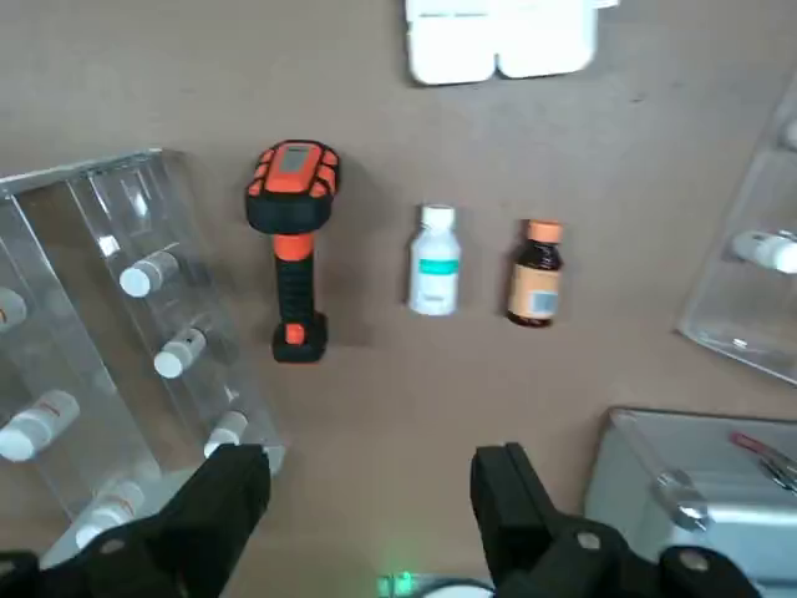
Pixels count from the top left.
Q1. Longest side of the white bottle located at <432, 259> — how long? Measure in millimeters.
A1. Around 101 mm, longest side.

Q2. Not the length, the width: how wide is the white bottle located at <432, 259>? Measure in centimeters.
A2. Probably around 5 cm.

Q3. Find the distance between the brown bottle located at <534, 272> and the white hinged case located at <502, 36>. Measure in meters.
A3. Best guess: 0.20 m.

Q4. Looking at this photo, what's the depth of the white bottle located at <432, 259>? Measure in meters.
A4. Maybe 0.44 m.

